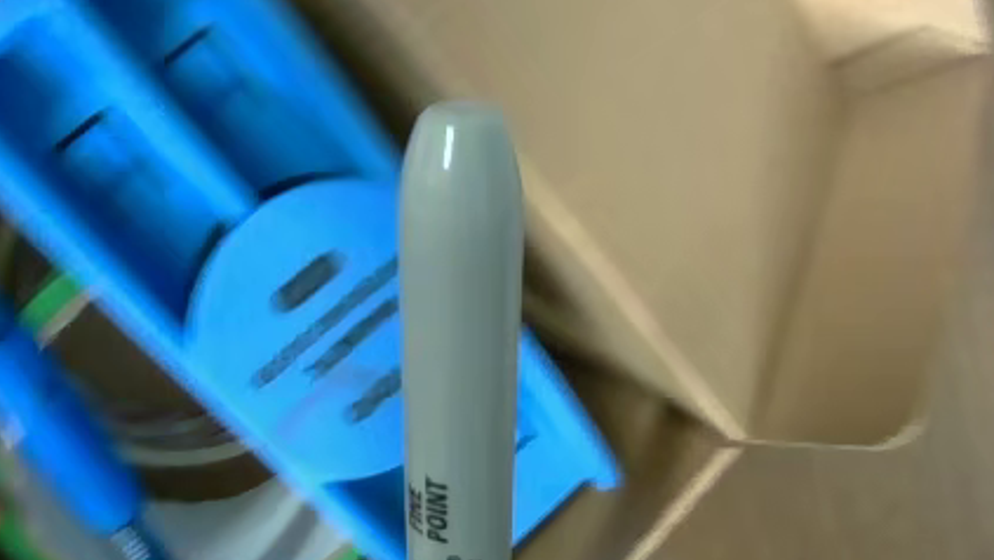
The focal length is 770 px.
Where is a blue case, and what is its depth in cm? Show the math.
Location: (132, 100)
Endpoints: (139, 341), (364, 111)
Size in the image = √((364 - 139)² + (341 - 111)²) = 322 px
True size ≈ 5.3 cm
Depth = focal length × true size / size in the image = 770 × 5.3 / 322 = 12.7 cm
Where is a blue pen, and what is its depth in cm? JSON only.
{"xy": [12, 380], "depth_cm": 11.7}
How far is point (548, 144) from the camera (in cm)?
14.8
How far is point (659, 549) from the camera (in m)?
0.327
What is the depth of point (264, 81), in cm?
12.9
